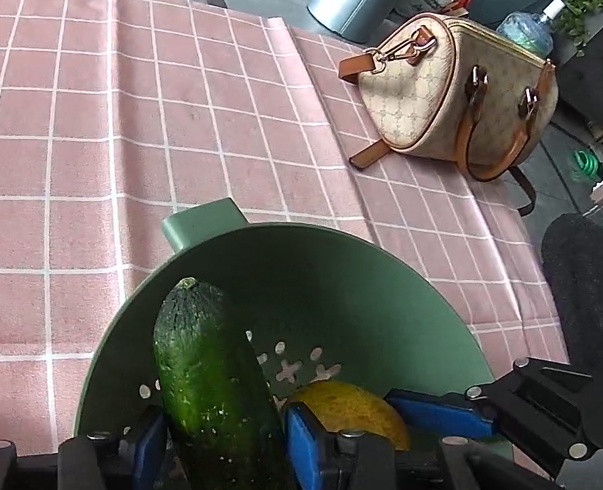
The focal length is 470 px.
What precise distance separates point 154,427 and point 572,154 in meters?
2.865

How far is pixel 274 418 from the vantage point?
0.135 metres

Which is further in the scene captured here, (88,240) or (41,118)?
(41,118)

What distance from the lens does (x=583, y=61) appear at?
2.199m

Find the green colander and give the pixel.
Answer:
[355, 286]

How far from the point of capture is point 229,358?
0.129 m

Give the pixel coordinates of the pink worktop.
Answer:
(41, 136)

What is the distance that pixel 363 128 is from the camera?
425 millimetres

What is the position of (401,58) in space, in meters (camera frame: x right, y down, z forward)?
(0.085, -0.154, 0.360)

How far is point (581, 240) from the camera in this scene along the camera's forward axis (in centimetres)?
44.6

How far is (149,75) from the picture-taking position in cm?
32.5

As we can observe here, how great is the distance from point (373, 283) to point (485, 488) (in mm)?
148

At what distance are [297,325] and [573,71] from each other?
2797 mm

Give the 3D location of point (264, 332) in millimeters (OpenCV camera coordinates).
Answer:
(-19, 45, 241)

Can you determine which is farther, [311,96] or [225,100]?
[311,96]

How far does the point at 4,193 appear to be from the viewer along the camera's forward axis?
0.220 metres

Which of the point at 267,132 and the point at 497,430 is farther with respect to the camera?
the point at 267,132

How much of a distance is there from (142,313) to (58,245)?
105mm

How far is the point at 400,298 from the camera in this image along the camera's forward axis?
228 millimetres
